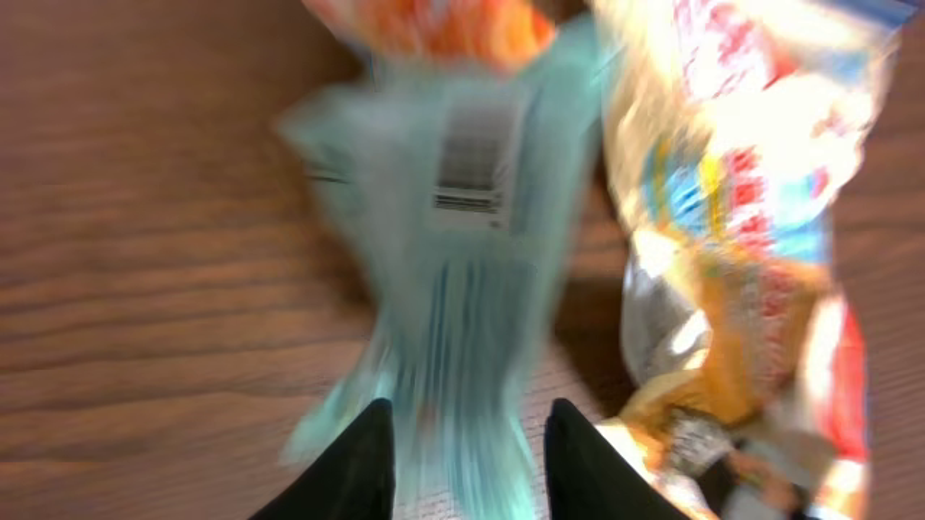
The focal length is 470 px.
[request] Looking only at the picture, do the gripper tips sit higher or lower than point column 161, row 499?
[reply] In the picture, the gripper tips appear higher than point column 161, row 499.
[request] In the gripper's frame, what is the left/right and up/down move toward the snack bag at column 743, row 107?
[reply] Aligning the claw with the snack bag at column 743, row 107 in the gripper's frame takes 6.7 centimeters right and 5.6 centimeters up.
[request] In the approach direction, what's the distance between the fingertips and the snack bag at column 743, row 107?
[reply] For the fingertips to be even with the snack bag at column 743, row 107, the arm must advance 4.6 centimeters.
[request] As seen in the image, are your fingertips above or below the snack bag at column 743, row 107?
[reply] The fingertips appear below the snack bag at column 743, row 107 in the image.
